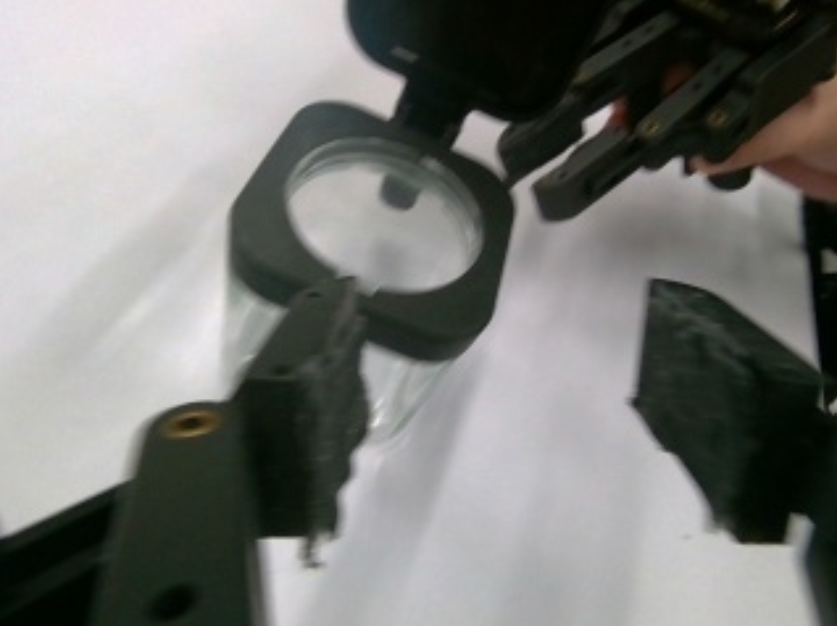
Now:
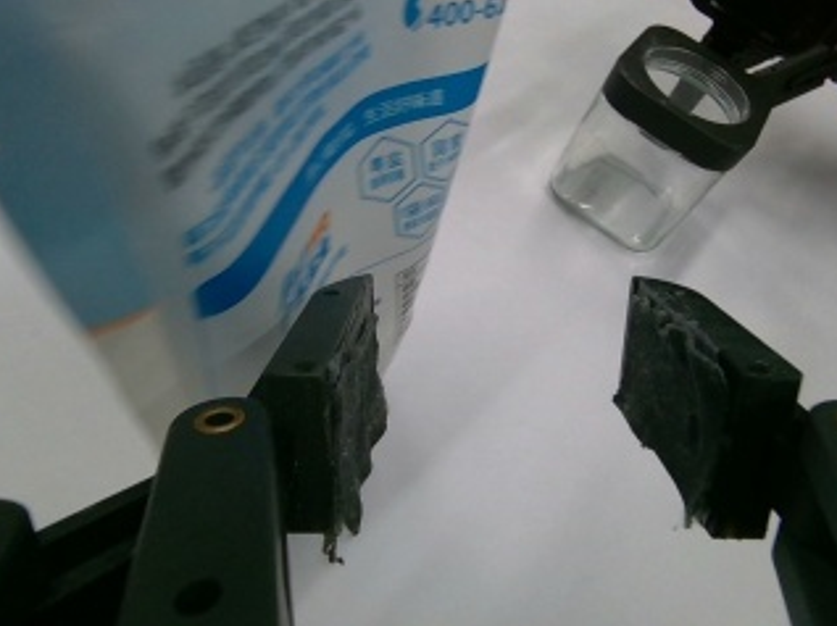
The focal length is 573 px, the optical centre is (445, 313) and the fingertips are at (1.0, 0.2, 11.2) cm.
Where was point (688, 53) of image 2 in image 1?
[379, 144]
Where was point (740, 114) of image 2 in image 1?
[474, 235]
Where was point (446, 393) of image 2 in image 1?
out of view
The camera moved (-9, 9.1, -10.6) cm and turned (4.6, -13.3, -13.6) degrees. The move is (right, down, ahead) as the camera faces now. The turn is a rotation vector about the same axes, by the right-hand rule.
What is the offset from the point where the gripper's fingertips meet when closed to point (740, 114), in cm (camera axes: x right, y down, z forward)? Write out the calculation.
In image 1: (474, 235)
Lens distortion: small
Without the rotation = (474, 235) rotated by (-4.6, 13.3, 13.6) degrees = (623, 304)
Disparity in y = 304 − 114 = 190 px
Pixels from centre = 304 − 313 = -9 px
Depth = (focal length × move down − pixels from centre × move ahead) ÷ disparity = (573 × 9.1 − (-9) × (-10.6)) ÷ 190 = (5214.3 − 95.4) ÷ 190 = 5118.9 ÷ 190 = 26.9 cm
Right of the camera ≈ 14.0 cm
Down from the camera ≈ -9.4 cm
From the fingertips = (right, down, depth) − fingertips = (14.0, -9.4, 26.9) − (1.0, 0.2, 11.2) = (13.0, -9.6, 15.7) cm
Between the fingers? no
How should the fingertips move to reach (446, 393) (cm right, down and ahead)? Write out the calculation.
In image 1: out of view, so can't triangulate
Estimated depth ≈ 23.8 cm
Right of the camera = (x − centre x) × depth ÷ focal length = (446 − 445) × 23.8 ÷ 573 = 0.0 cm
Down from the camera = (y − centre y) × depth ÷ focal length = (393 − 313) × 23.8 ÷ 573 = 3.3 cm
From the fingertips = (right, down, depth) − fingertips = (0.0, 3.3, 23.8) − (1.0, 0.2, 11.2) = (-1.0, 3.1, 12.6) cm
Between the fingers? no
